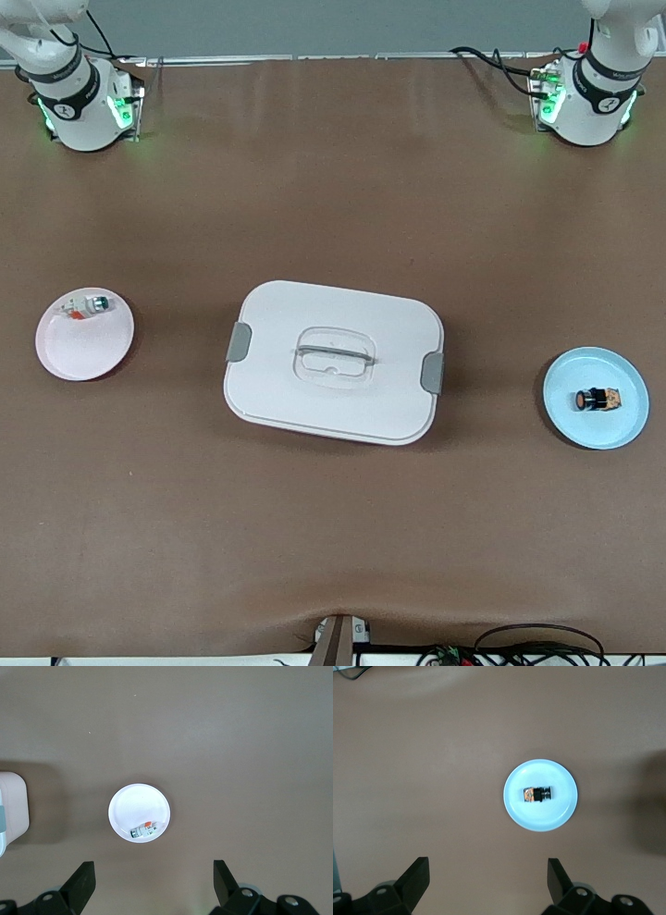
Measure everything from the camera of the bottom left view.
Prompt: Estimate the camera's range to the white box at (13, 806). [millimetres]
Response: approximately 528 millimetres

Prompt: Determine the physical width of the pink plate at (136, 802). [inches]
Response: approximately 7.3 inches

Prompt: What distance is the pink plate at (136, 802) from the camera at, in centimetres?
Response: approximately 61.2 centimetres

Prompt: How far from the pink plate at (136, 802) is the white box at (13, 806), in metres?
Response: approximately 0.324 metres

